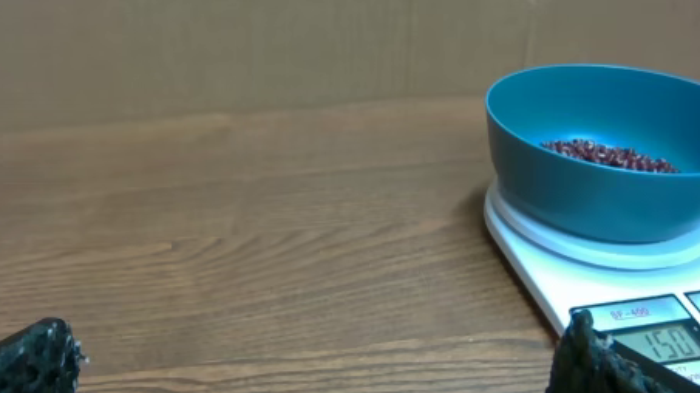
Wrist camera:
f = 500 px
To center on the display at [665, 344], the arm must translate right.
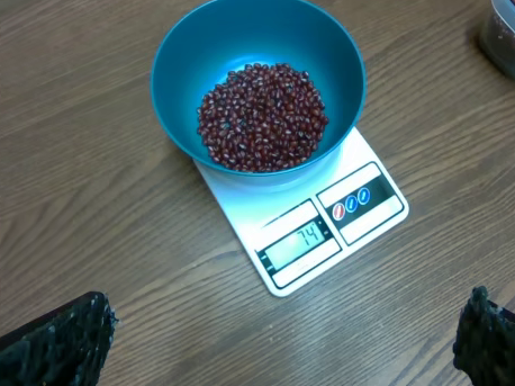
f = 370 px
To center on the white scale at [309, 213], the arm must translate right.
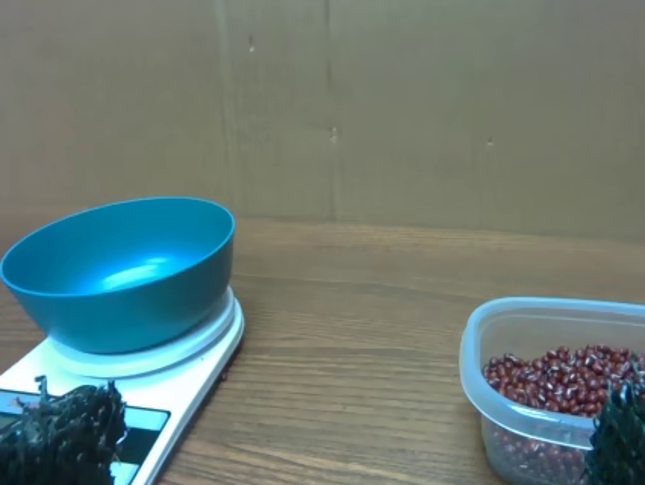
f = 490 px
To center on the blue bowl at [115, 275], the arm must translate left.
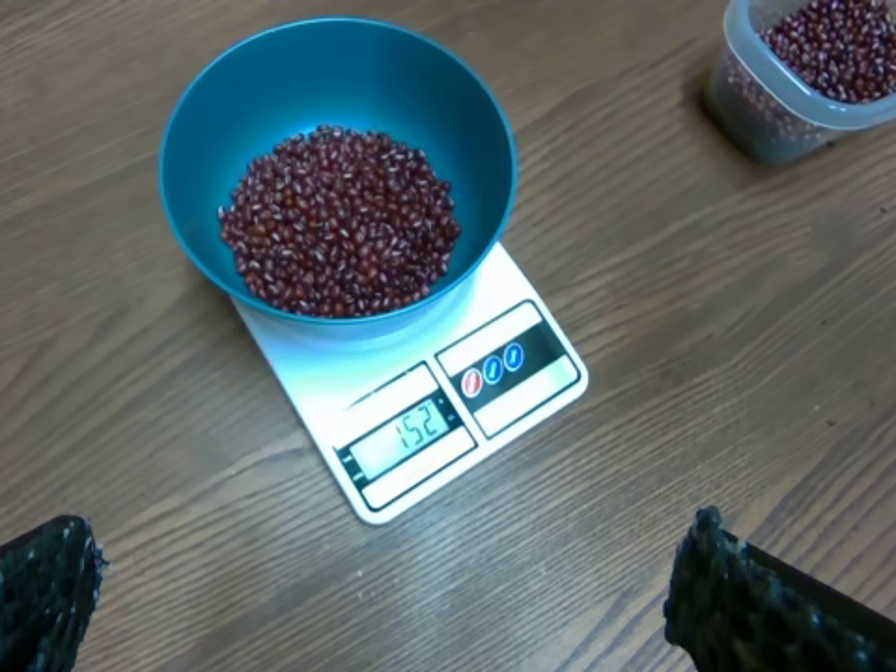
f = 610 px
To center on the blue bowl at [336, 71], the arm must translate left.
